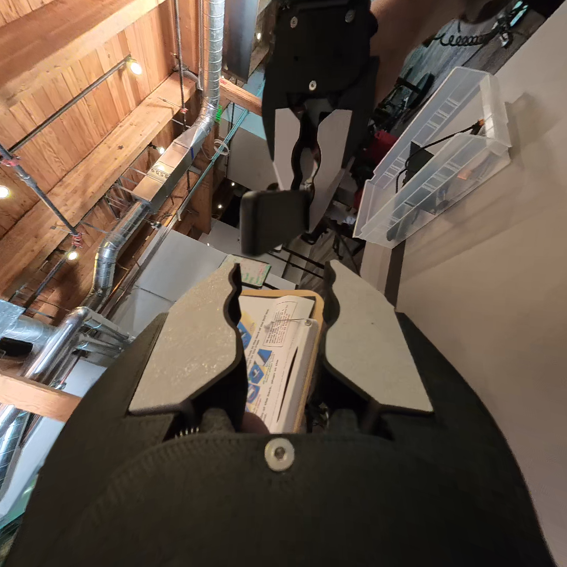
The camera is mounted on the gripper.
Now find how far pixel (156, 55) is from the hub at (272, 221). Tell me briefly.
~4902 millimetres

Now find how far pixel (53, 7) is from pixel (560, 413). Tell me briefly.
~3715 millimetres

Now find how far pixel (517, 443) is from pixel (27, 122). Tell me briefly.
~3670 millimetres

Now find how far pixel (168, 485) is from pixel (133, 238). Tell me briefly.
~4769 millimetres

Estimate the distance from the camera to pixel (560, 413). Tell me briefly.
Looks like 211 millimetres.

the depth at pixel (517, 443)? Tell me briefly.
230 millimetres or so.

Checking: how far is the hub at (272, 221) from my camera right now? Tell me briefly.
166 millimetres or so.

